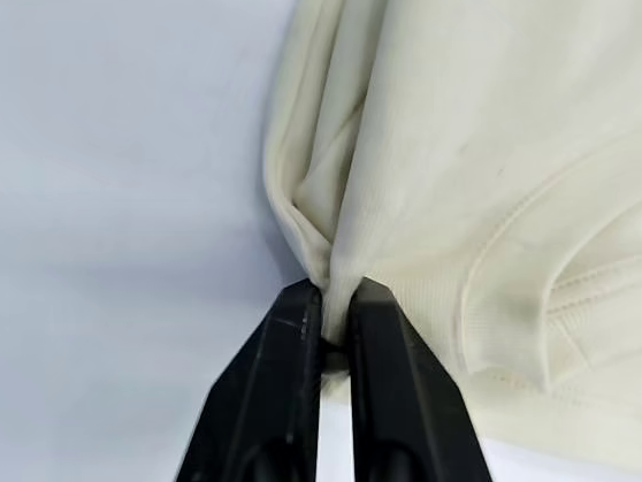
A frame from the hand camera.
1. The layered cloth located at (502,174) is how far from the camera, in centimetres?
It's roughly 9.2 centimetres from the lens.
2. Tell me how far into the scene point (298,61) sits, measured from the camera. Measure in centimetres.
9.1 centimetres, roughly.
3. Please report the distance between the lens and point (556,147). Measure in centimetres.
Somewhere near 9.5 centimetres.
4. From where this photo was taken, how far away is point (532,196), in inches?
Approximately 3.7 inches.
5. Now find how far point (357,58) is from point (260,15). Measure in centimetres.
Just about 2.5 centimetres.
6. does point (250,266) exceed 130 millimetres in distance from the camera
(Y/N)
N
